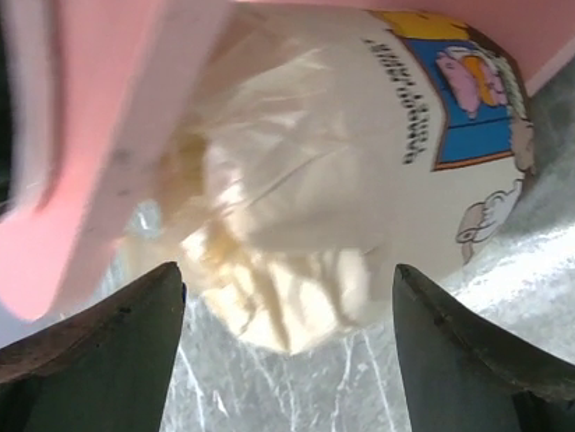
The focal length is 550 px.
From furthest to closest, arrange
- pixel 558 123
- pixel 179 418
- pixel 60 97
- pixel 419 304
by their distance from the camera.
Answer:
pixel 179 418
pixel 558 123
pixel 60 97
pixel 419 304

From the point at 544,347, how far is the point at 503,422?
0.217 meters

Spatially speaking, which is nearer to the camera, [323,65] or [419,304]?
[419,304]

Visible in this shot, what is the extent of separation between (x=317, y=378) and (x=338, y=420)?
0.032m

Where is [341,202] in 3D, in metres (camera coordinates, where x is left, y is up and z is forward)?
(-0.015, 0.004, 0.149)

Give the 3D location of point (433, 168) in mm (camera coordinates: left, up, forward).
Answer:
(-45, 15, 168)

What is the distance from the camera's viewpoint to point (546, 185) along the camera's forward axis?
0.793ft

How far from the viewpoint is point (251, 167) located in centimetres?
14.3

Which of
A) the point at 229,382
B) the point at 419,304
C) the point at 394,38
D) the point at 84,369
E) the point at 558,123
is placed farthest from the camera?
the point at 229,382

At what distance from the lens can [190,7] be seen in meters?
0.100

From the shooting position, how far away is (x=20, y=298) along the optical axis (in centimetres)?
20.3

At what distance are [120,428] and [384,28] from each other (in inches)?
5.36

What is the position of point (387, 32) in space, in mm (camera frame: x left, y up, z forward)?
(-31, 57, 170)

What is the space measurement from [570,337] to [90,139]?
222 mm

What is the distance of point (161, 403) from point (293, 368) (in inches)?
11.59

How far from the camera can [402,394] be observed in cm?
33.1

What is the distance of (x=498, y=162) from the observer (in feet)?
0.619

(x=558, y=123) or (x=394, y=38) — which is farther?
(x=558, y=123)

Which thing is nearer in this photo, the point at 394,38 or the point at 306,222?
the point at 306,222

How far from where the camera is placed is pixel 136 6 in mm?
103

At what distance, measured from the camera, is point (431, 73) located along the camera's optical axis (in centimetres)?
16.9

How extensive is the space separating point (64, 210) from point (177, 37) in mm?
68

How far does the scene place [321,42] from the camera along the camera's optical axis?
150 mm
